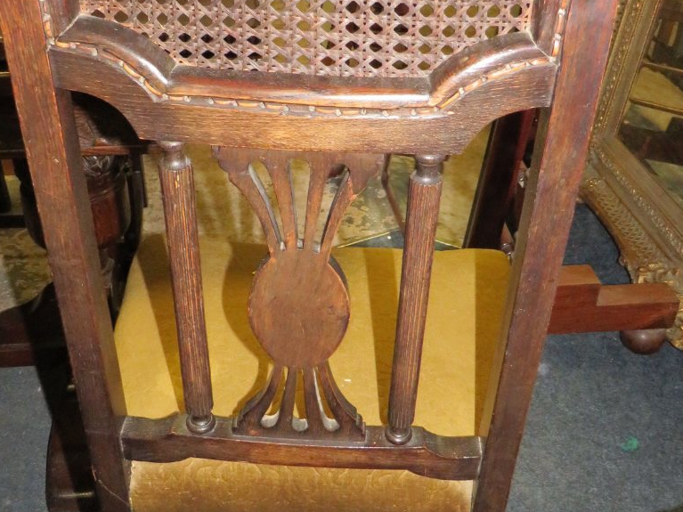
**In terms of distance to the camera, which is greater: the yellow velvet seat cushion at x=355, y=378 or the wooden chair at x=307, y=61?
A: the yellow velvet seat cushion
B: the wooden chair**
A

